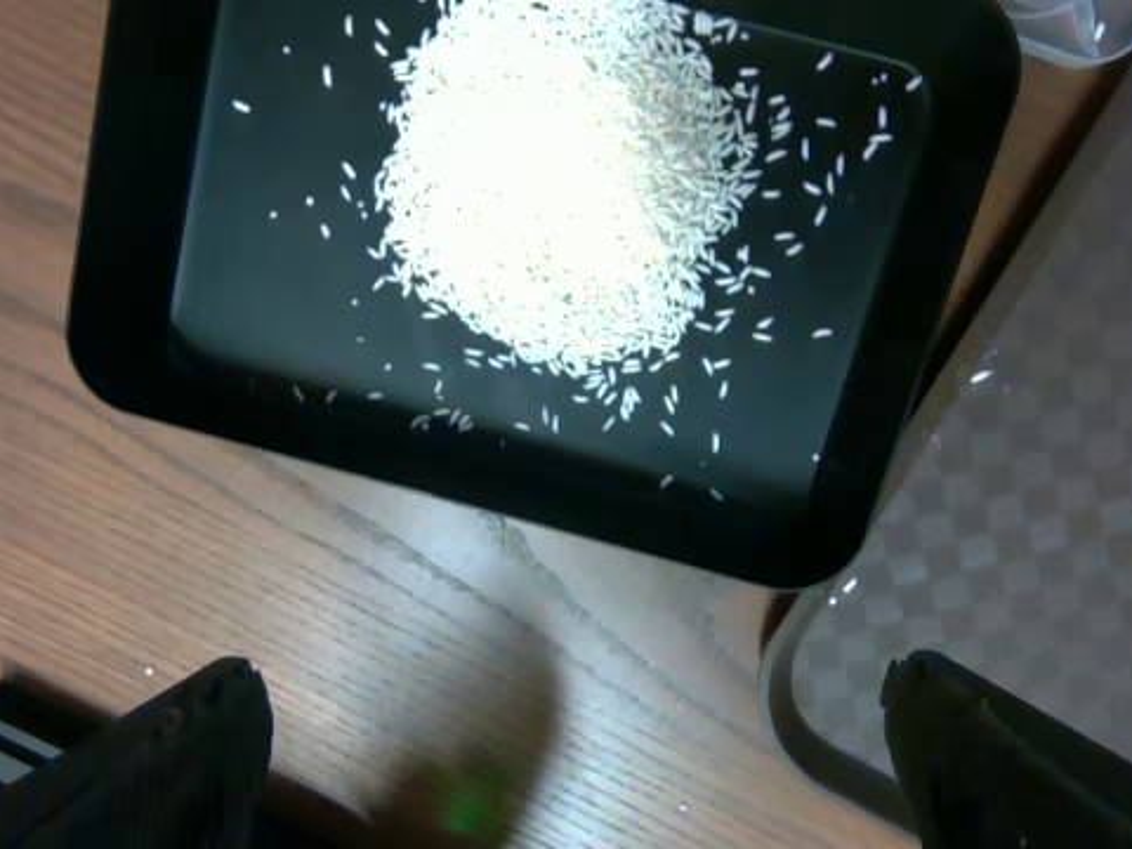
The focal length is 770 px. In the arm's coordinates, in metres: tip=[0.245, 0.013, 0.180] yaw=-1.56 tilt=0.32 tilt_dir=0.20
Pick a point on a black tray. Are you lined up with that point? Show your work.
Black tray: pixel (220, 333)
Where the gripper would land: (598, 443)
Error right in the picture ≈ -0.144 m
Error up in the picture ≈ 0.039 m
Picture right, in the arm's axes = (cos(yaw), sin(yaw)) = (cos(-1.56), sin(-1.56)) = (0.011, -1.000)
Picture up, in the arm's axes = (-sin(yaw), cos(yaw)) = (1.000, 0.011)
Move = error right * picture right + error up * picture up = -0.144 * (0.011, -1.000) + 0.039 * (1.000, 0.011) = (0.037, 0.144) m
Goal = tip + move = (0.245, 0.013) + (0.037, 0.144) = (0.282, 0.157) m
Length of the move = sqrt(0.037^2 + 0.144^2) = 0.149 m
Lined up (within 0.02 m)? 0.149 >= 0.02, so no
